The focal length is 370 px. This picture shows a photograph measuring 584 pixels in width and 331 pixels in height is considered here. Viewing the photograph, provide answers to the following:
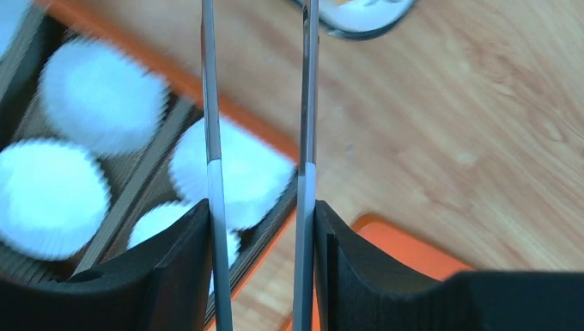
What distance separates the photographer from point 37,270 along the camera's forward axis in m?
0.30

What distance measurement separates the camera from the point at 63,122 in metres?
0.27

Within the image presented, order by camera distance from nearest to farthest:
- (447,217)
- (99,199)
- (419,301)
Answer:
(419,301), (99,199), (447,217)

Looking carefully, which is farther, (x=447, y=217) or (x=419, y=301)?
(x=447, y=217)

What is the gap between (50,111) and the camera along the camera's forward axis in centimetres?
26.3

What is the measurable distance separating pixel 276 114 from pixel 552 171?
0.863 feet

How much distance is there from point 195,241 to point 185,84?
6.01 inches

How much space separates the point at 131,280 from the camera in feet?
0.23

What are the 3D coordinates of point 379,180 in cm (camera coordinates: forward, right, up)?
(33.1, 7.7, -1.3)

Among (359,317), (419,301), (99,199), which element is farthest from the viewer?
(99,199)

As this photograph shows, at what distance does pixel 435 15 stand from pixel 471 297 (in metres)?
0.30

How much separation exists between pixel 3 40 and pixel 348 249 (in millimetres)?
283

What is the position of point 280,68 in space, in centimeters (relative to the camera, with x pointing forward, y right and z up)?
(29.0, -0.9, 7.7)

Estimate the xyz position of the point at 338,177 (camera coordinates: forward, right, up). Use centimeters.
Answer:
(32.6, 4.1, -1.0)

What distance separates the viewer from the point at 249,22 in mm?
277

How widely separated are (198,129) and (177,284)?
0.676 ft

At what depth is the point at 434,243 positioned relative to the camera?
359 mm

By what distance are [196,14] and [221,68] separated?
0.04 metres

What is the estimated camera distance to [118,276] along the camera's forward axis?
72 millimetres

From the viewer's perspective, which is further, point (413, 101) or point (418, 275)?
point (413, 101)

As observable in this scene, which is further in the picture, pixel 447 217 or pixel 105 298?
pixel 447 217

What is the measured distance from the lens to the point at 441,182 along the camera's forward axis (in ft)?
1.11

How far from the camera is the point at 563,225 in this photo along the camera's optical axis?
0.37 metres
